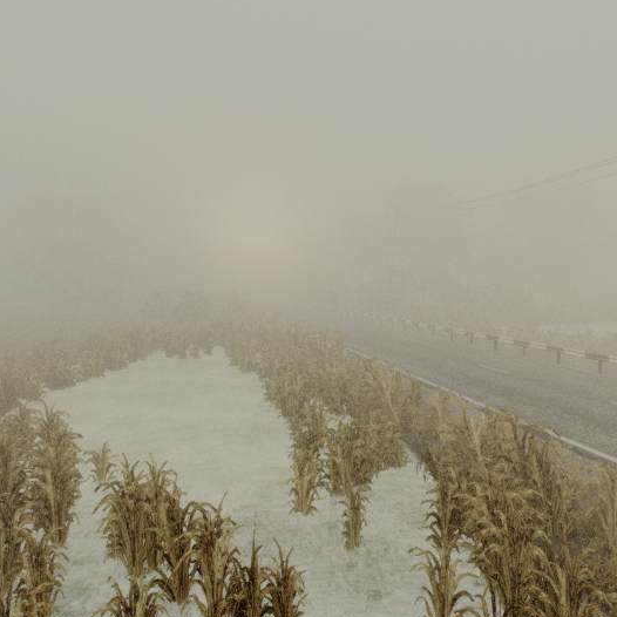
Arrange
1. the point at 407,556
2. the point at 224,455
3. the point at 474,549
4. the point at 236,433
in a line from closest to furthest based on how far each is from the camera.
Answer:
the point at 474,549
the point at 407,556
the point at 224,455
the point at 236,433

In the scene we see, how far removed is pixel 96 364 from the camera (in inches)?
771

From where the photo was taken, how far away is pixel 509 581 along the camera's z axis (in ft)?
16.3

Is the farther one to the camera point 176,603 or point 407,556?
point 407,556

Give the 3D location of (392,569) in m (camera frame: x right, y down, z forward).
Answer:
(1.46, 4.54, 6.32)

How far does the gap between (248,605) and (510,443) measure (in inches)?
211

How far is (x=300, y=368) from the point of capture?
50.4 ft

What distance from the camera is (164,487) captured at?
251 inches

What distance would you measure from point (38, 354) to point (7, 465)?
13.5m

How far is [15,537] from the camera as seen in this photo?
6.13 metres

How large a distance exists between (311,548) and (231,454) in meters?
5.23

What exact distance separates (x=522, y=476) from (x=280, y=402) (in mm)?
7843

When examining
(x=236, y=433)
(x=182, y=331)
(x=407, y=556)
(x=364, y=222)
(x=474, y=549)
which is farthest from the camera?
(x=364, y=222)

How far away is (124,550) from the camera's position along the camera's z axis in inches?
248

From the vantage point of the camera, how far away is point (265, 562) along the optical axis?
6.62 metres

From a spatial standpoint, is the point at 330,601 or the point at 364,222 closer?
the point at 330,601

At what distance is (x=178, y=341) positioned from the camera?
25608 millimetres

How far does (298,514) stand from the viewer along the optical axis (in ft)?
25.0

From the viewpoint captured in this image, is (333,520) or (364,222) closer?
(333,520)
